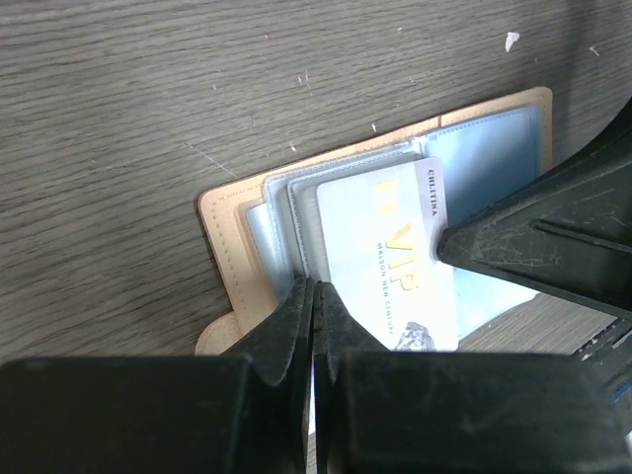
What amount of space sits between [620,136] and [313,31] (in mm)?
121

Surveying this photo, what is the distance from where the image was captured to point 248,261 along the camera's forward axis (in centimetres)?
14.3

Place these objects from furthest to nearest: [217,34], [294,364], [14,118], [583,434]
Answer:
[217,34] → [14,118] → [294,364] → [583,434]

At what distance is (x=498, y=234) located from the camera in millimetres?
163

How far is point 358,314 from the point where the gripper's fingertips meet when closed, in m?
0.024

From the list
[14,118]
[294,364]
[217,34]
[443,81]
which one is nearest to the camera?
[294,364]

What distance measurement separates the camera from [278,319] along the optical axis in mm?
106

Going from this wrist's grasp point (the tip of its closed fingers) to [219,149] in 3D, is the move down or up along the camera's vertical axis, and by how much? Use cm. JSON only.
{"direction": "up", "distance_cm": 4.6}

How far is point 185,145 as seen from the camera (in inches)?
5.04

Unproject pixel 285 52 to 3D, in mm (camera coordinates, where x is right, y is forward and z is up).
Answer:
(-10, 138, 59)

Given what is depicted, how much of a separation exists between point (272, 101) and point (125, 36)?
0.045 meters

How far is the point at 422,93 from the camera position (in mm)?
168

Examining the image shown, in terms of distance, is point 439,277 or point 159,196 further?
point 439,277

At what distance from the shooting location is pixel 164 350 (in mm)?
137

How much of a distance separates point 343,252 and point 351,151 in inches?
1.45

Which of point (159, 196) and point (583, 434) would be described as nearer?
point (583, 434)

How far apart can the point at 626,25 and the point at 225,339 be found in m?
0.259

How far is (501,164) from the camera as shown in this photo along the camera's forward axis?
188 millimetres

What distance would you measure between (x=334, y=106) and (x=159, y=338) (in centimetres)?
9.7

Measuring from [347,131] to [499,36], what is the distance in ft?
0.288

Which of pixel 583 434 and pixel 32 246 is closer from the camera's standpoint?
pixel 583 434

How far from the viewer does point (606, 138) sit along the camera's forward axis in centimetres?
16.5

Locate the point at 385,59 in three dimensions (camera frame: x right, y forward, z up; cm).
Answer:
(2.6, 15.7, 6.5)

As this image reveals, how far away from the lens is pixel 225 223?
13.7cm

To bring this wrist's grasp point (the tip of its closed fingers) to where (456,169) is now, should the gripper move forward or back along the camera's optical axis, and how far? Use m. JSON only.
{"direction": "forward", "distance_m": 0.027}

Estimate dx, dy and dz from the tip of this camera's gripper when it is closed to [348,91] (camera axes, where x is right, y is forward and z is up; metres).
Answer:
(0.013, 0.002, 0.071)

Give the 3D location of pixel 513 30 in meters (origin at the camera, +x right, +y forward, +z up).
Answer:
(0.086, 0.186, 0.091)
